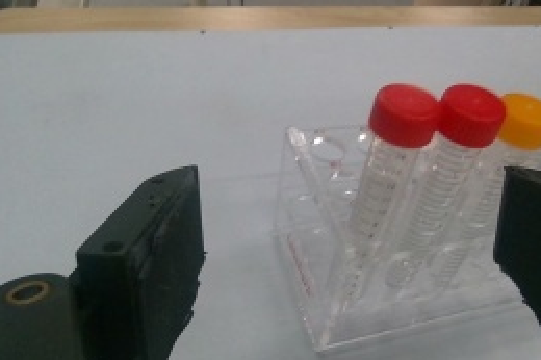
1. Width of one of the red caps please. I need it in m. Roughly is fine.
Something like 0.02 metres.
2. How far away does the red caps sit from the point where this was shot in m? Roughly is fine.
It's about 0.14 metres away.
